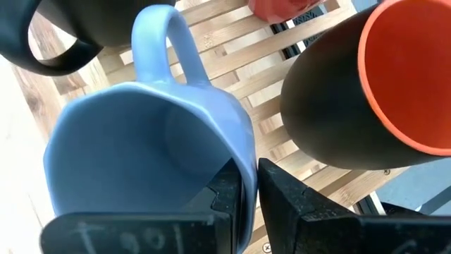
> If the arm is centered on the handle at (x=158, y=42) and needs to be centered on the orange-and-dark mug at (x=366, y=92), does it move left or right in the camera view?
right
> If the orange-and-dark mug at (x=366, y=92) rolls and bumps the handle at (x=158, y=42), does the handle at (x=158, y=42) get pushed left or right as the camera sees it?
left
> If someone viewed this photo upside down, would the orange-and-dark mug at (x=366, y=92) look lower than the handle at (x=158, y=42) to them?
no
